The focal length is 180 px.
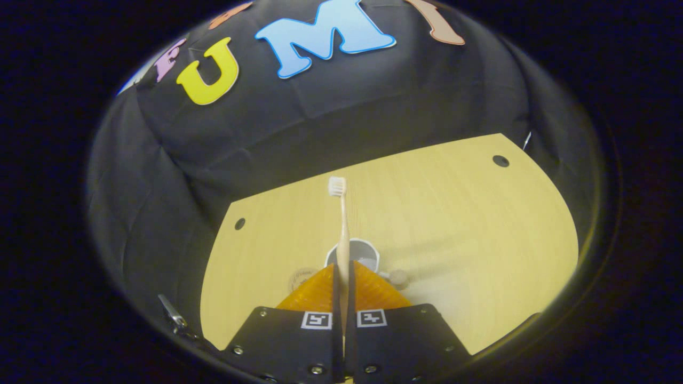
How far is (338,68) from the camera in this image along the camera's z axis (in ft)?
1.09

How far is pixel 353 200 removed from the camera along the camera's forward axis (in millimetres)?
436

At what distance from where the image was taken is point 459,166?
1.236ft

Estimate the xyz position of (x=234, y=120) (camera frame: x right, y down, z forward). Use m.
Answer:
(-0.371, -0.296, 0.448)

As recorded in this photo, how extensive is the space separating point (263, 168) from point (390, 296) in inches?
24.96

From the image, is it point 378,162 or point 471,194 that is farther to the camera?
point 378,162

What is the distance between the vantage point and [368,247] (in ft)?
0.78

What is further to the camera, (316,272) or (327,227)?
(327,227)

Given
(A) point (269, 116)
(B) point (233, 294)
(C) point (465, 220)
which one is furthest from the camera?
(A) point (269, 116)

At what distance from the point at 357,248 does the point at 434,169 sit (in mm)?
321

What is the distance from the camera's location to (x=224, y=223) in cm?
56.0

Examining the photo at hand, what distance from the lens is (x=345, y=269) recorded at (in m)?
0.13

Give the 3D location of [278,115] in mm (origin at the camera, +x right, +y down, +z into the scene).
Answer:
(-195, -282, 445)

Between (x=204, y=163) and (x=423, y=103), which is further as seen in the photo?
(x=204, y=163)

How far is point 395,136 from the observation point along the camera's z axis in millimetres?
479

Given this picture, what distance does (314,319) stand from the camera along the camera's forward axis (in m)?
0.07

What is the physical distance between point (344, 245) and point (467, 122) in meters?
0.59

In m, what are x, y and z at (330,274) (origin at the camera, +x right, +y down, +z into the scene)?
(-0.010, 0.071, 0.124)

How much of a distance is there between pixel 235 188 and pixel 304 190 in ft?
1.33

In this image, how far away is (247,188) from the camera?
0.68m

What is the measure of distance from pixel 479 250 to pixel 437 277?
0.10 metres

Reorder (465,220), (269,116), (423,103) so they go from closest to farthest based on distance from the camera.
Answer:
(465,220), (423,103), (269,116)

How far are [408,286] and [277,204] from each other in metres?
0.46
